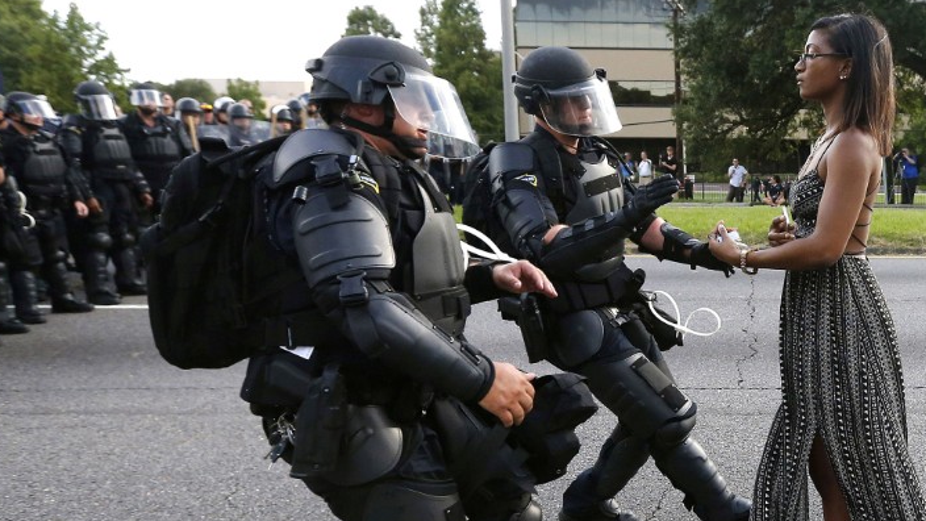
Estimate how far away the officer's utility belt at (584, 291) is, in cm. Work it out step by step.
Endpoints: (537, 302), (643, 281)
True size ~ 38.8 cm
Size in the image = sqrt((643 - 537)**2 + (302 - 281)**2) = 108 px
Focal length ~ 980 px
Distance from the camera = focal length * true size / size in the image = 980 * 38.8 / 108 = 352.1 cm
